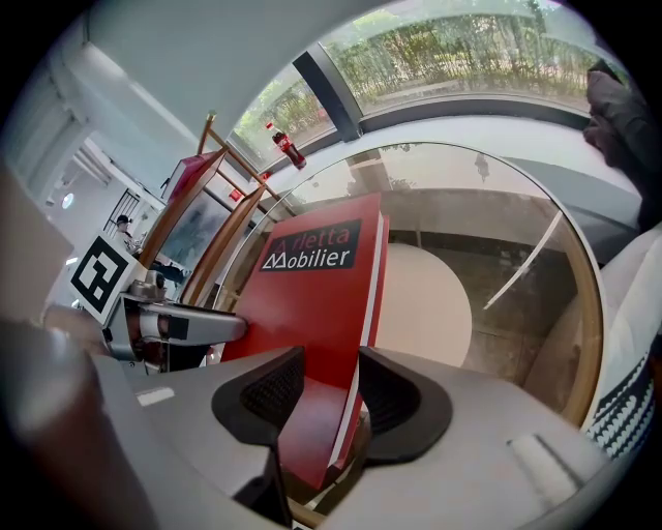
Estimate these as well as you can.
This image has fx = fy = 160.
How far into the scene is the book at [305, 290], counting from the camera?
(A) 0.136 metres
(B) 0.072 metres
A

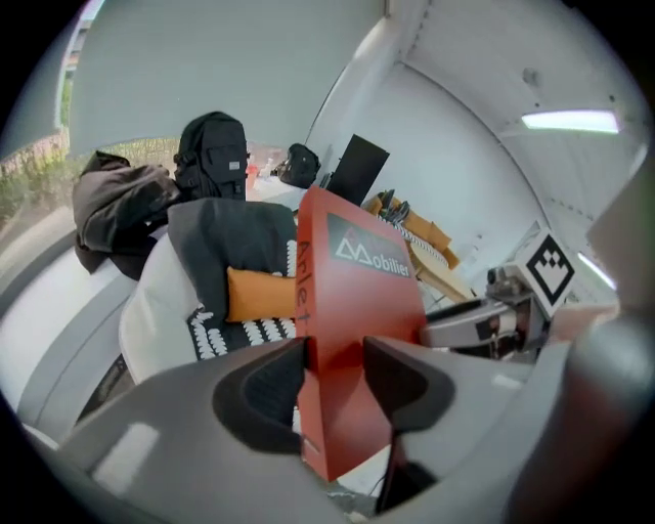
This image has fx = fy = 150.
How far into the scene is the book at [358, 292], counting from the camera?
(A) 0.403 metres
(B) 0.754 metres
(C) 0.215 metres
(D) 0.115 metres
D

